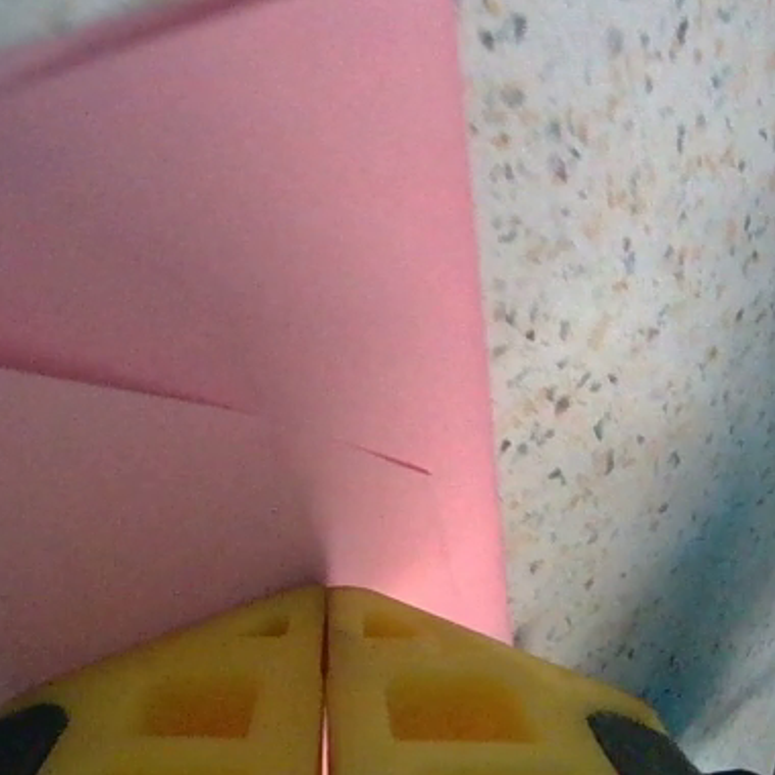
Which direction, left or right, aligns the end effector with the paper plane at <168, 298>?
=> Confirmed: left.
